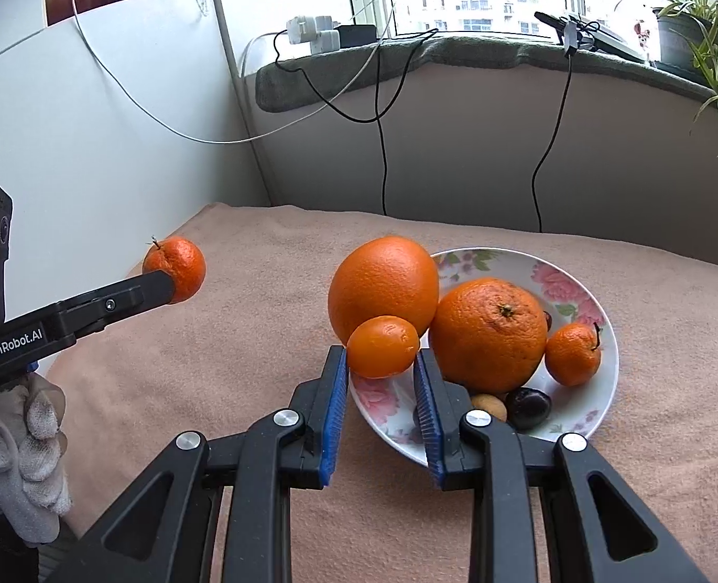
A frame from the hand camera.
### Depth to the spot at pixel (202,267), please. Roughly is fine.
around 175 millimetres

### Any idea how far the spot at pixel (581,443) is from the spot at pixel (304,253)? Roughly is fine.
around 315 millimetres

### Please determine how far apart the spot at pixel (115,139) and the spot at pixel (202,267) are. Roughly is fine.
around 331 millimetres

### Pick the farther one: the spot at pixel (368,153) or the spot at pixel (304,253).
the spot at pixel (368,153)

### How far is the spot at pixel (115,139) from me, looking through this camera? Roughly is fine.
around 307 millimetres

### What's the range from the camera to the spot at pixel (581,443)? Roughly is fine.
around 62 millimetres

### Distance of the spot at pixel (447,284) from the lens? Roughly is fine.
around 248 millimetres

